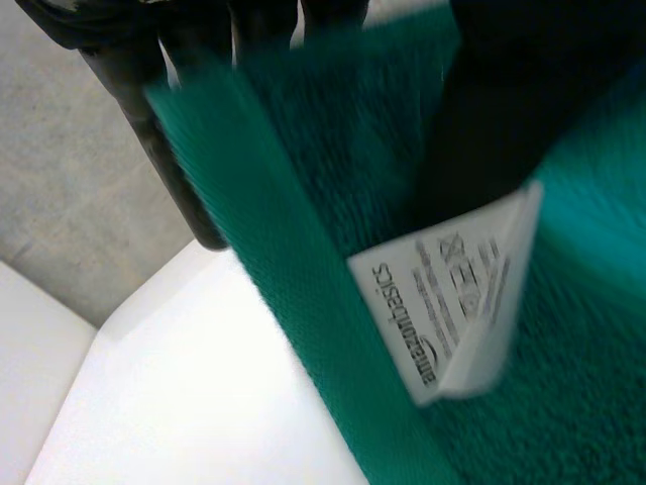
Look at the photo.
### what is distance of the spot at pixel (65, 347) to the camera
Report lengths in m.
0.475 m.

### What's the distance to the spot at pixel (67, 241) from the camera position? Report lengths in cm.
52.5 cm.

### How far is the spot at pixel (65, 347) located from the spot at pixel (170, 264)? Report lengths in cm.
15.9 cm.

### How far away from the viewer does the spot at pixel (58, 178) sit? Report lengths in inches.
19.6 in.

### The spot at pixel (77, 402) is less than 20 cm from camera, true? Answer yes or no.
No.

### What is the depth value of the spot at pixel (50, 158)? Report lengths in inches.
19.3 in.

